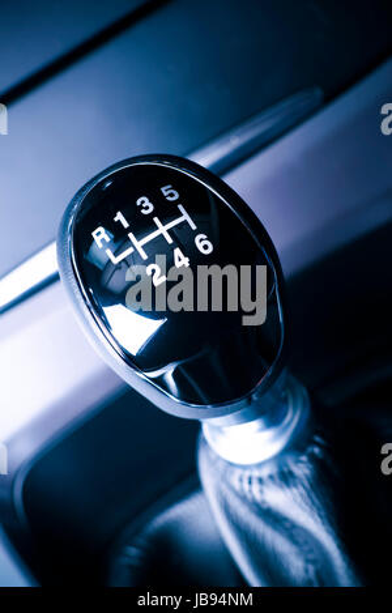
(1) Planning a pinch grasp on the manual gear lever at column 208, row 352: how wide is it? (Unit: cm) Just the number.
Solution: 5.1
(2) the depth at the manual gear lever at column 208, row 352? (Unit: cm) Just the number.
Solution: 24.5
